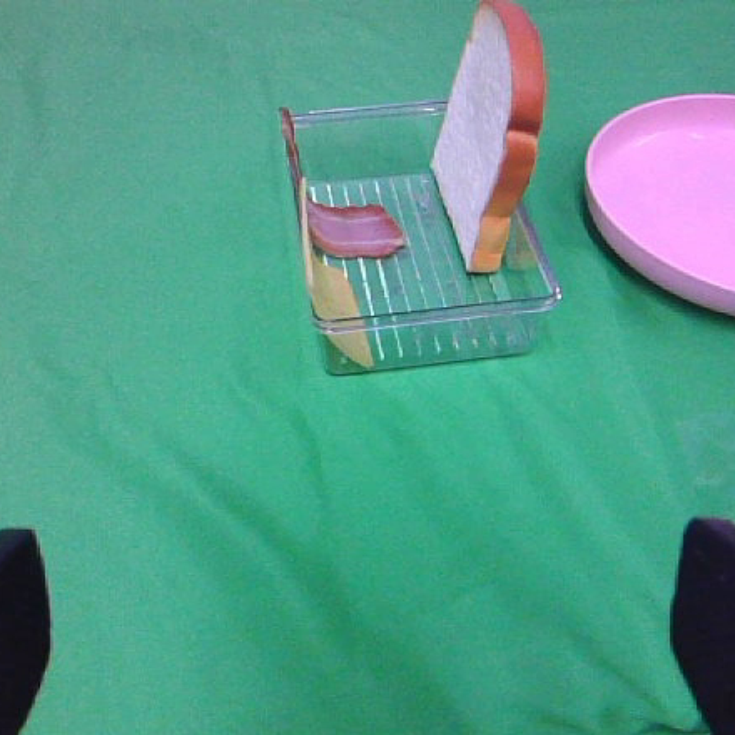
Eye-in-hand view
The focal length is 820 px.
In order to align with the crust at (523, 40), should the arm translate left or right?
right
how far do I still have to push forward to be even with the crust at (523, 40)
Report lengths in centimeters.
36.3 centimeters
